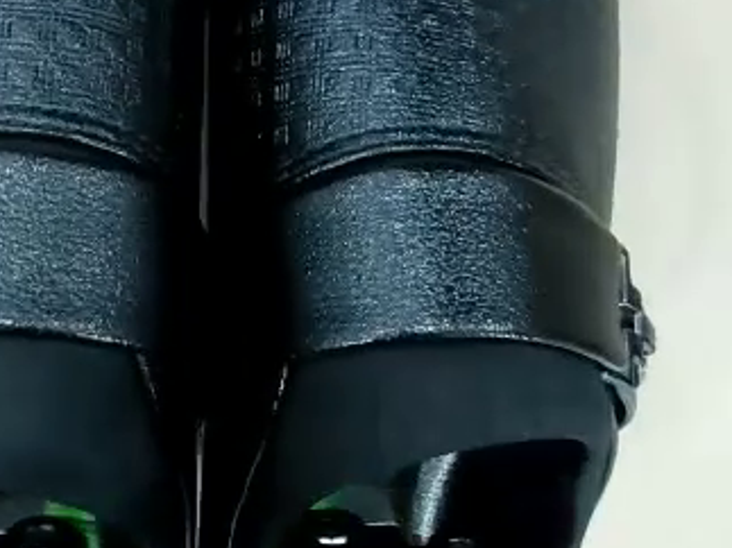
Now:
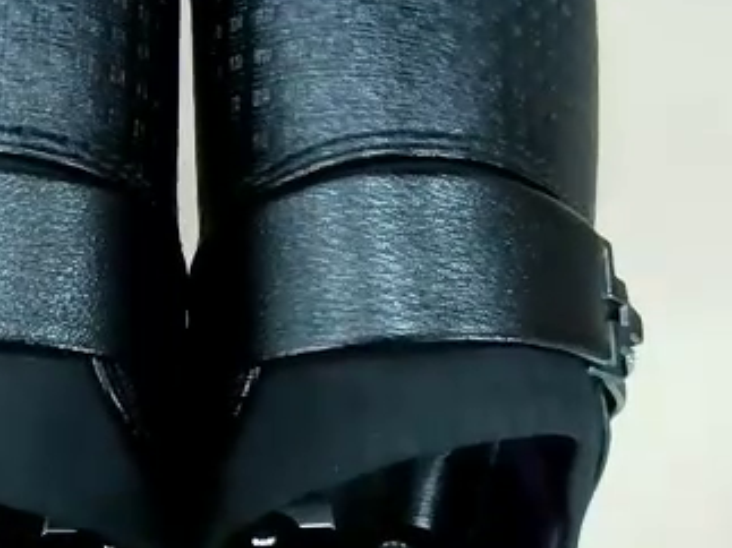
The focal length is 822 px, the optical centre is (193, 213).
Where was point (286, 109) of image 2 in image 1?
moved
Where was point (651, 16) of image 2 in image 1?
out of view
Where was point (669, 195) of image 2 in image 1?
out of view
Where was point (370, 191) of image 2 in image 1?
moved
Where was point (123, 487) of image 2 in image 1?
on the gripper
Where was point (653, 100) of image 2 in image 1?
out of view
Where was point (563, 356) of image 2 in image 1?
on the gripper
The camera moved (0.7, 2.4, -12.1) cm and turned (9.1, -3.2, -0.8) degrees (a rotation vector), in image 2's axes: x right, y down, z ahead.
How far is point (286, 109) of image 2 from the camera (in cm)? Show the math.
In image 1: it moved, so can't triangulate
Depth by eye ~ 11.3 cm
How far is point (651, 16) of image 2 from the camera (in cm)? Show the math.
In image 1: out of view, so can't triangulate
Depth by eye ~ 29.3 cm
